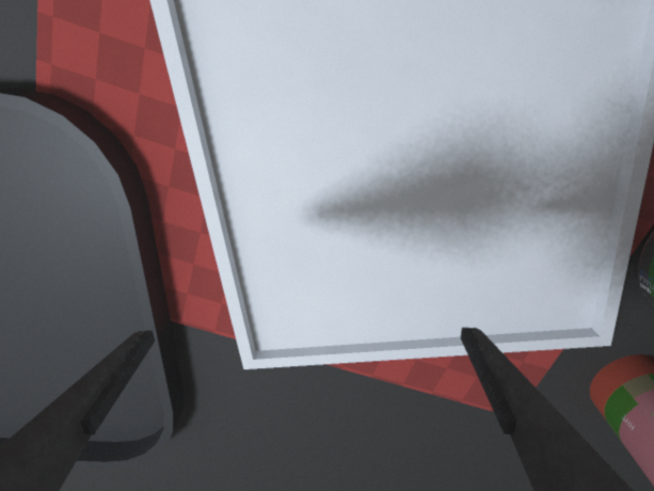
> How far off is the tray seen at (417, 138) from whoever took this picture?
Around 0.180 m.
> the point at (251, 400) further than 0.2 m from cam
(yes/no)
Yes
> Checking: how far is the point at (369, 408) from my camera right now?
Around 0.259 m.
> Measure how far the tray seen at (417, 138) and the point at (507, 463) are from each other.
Roughly 0.234 m in a straight line.
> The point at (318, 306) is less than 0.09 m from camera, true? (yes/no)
No
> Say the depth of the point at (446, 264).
Around 0.207 m.
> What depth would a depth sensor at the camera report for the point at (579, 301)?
It's about 0.213 m away.
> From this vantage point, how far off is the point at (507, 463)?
0.276 m.
